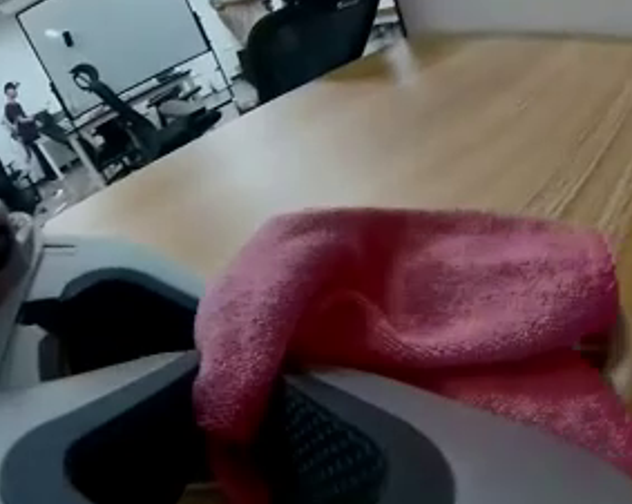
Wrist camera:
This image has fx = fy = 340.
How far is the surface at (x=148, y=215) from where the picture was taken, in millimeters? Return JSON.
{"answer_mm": 349}
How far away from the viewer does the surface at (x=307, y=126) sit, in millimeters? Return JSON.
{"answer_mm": 410}
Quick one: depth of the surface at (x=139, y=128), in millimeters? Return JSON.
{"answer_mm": 1804}
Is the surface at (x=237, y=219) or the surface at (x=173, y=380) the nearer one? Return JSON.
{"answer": "surface at (x=173, y=380)"}
